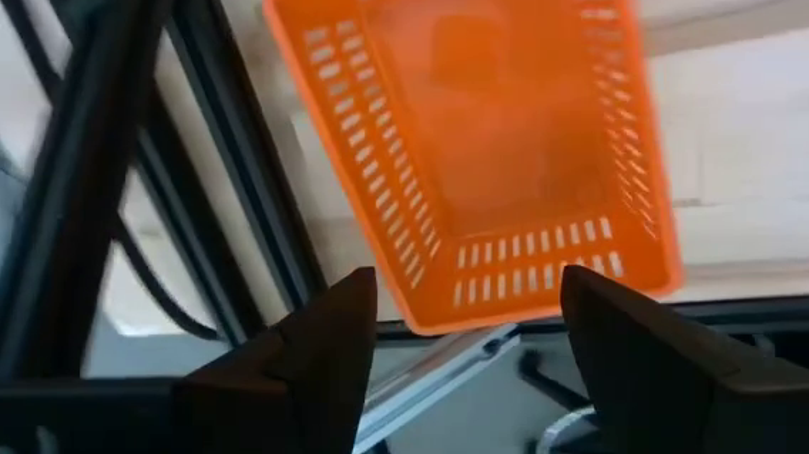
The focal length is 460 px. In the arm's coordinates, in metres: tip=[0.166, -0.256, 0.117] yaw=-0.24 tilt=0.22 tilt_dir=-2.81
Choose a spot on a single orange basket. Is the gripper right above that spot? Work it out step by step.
Single orange basket: pixel (479, 134)
Going straight down, the gripper lands at: (497, 125)
Error right in the image: about -0.009 m
Error up in the image: about -0.005 m
Image right, in the arm's axes = (cos(yaw), sin(yaw)) = (cos(-0.24), sin(-0.24)) = (0.971, -0.238)
Image up, in the arm's axes = (-sin(yaw), cos(yaw)) = (0.238, 0.971)
Move = error right * image right + error up * image up = -0.009 * (0.971, -0.238) + (-0.005) * (0.238, 0.971) = (-0.010, -0.003) m
Goal = tip + move = (0.166, -0.256) + (-0.010, -0.003) = (0.156, -0.259) m
Length of the move = sqrt((-0.010)^2 + (-0.003)^2) = 0.010 m
Lined up (within 0.02 m)? 0.010 < 0.02, so yes
